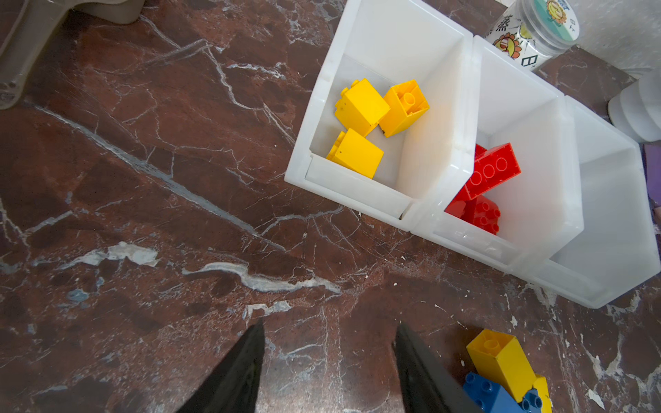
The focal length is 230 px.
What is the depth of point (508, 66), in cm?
22.8
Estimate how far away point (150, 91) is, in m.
0.197
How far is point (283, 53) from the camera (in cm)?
24.6
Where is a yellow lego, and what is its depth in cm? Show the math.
Position in the image: (361, 106)
Opposite edges: (343, 89), (376, 125)
Size in pixels = √((376 − 343)² + (125 − 89)²) = 49 px
True size ≈ 4.4 cm
Distance from the camera = focal length × true size / size in pixels = 230 × 4.4 / 49 = 20.7 cm
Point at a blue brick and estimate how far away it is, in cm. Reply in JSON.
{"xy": [487, 393], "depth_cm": 19.8}
